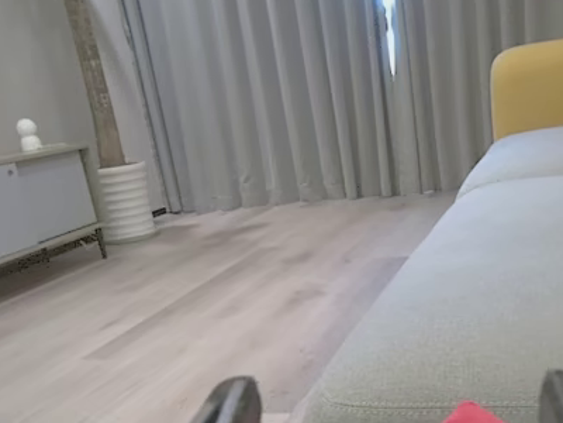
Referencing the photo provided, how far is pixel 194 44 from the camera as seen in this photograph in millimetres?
4039

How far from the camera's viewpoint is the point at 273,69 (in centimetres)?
390.2

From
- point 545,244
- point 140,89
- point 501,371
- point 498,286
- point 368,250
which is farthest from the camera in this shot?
point 140,89

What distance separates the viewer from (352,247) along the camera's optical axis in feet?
8.750

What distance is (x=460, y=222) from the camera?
1187mm

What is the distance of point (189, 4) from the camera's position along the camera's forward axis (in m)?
4.007

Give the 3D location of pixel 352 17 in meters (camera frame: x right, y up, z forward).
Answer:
(0.371, 0.958, 3.706)

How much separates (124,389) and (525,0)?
2.712 m

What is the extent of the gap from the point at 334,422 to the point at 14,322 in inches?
78.22

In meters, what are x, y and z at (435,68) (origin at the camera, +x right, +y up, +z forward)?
(0.777, 0.709, 3.585)

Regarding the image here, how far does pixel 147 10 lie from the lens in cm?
409.8

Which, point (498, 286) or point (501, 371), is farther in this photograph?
point (498, 286)

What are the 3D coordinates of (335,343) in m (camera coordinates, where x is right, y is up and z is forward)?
(0.130, -0.321, 1.686)

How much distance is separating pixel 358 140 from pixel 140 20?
1343 millimetres

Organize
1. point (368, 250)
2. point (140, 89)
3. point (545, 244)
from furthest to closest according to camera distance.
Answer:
point (140, 89) > point (368, 250) > point (545, 244)

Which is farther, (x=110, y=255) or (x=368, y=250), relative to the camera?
(x=110, y=255)

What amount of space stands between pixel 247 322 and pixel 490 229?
3.433 ft

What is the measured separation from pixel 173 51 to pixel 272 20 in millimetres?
589

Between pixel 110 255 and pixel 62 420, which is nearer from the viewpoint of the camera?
pixel 62 420

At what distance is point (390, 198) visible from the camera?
3.661 m

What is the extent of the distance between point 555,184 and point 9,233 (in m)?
2.047

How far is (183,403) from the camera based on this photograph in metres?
1.477

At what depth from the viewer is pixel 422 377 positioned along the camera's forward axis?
604 millimetres
